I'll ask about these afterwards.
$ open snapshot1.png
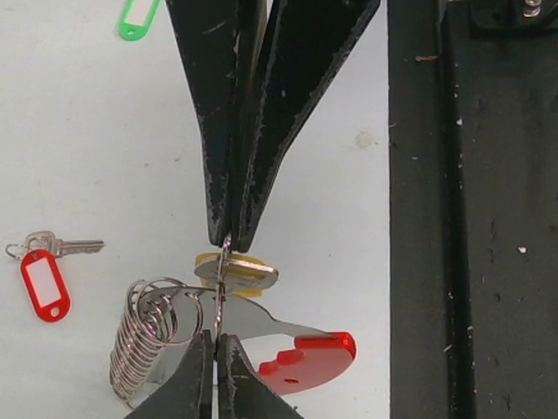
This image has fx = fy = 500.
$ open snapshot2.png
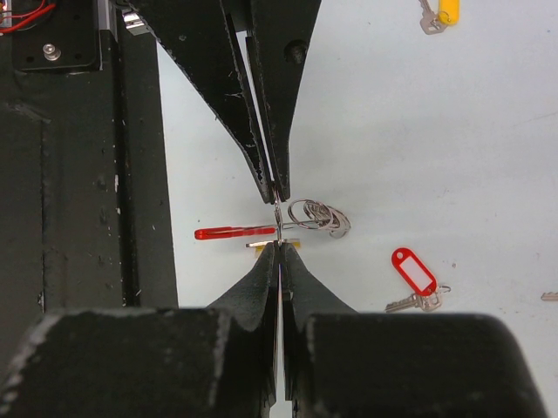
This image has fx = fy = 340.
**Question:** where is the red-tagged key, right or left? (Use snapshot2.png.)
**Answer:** Right.

